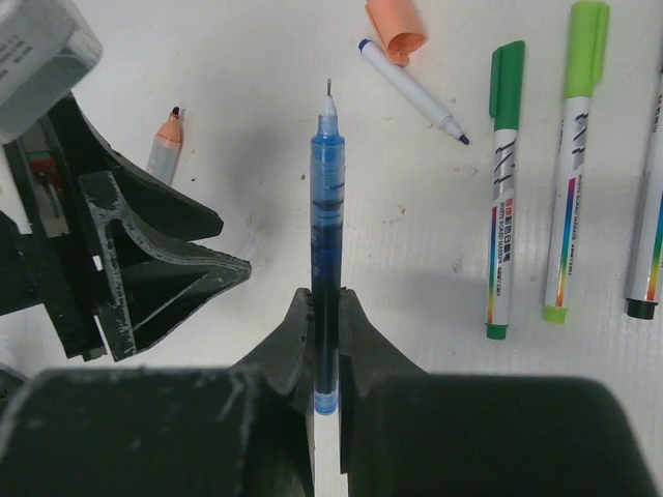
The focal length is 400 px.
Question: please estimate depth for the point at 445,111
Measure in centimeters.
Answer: 20.7 cm.

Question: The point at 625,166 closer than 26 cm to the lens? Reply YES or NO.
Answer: YES.

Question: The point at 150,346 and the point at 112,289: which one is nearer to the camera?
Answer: The point at 112,289.

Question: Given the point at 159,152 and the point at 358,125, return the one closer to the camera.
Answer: The point at 358,125.

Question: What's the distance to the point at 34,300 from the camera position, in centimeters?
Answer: 16.2 cm.

